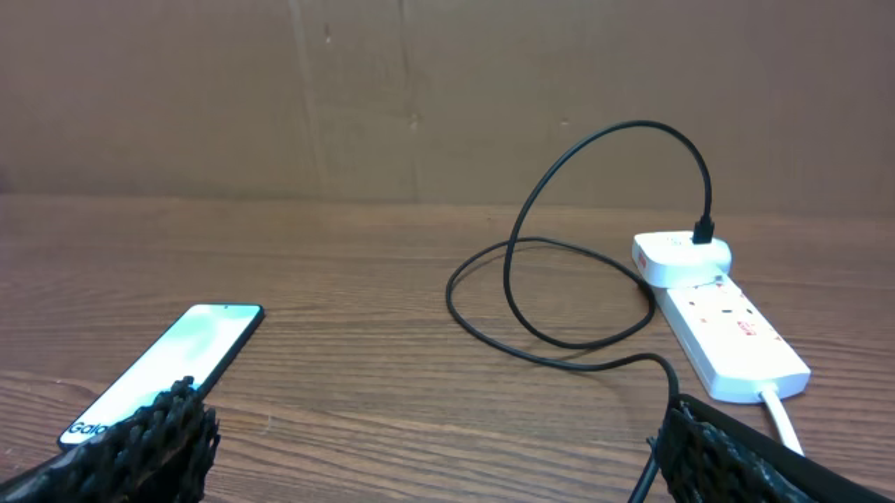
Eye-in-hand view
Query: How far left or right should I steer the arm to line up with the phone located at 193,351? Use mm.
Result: 207 mm to the left
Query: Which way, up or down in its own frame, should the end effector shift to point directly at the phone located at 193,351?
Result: down
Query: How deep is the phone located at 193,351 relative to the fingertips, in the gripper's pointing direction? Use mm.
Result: 230 mm
